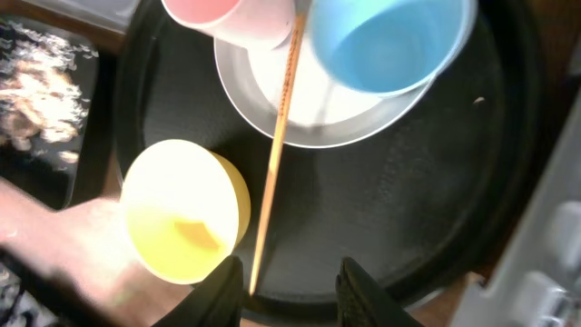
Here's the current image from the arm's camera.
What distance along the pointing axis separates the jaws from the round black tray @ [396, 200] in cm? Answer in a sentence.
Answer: Along the gripper's pointing direction, the round black tray @ [396, 200] lies ahead of the fingertips by 12.7 centimetres.
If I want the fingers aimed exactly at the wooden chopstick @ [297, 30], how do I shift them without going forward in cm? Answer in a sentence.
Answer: The sideways and vertical offset from the gripper's axis to the wooden chopstick @ [297, 30] is 0.6 centimetres right and 7.0 centimetres up.
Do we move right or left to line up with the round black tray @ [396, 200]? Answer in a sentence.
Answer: With respect to the fingers, the round black tray @ [396, 200] is located on the right.
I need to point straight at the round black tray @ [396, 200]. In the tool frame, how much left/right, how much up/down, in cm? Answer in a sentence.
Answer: The in-plane displacement from the gripper axis to the round black tray @ [396, 200] amounts to 8.5 centimetres right and 5.2 centimetres down.
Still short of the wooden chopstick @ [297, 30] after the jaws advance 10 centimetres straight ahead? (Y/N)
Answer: Y.
